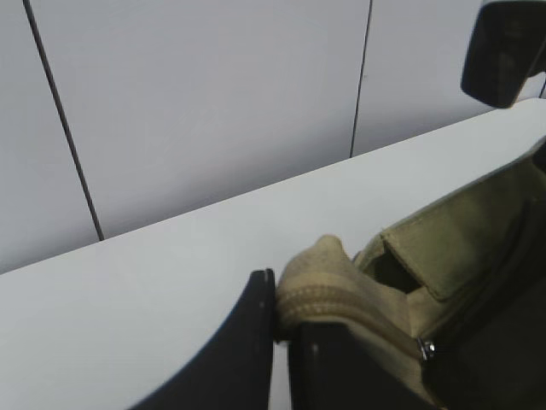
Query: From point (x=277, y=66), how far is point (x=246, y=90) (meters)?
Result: approximately 0.047 meters
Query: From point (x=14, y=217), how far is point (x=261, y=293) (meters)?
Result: approximately 0.429 meters
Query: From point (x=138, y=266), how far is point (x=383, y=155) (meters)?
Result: approximately 0.368 meters
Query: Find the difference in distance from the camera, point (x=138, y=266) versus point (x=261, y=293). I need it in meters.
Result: approximately 0.322 meters
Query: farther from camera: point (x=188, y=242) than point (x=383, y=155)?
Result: no
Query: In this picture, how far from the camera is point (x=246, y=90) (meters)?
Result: approximately 0.495 meters
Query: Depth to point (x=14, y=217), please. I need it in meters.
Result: approximately 0.437 meters
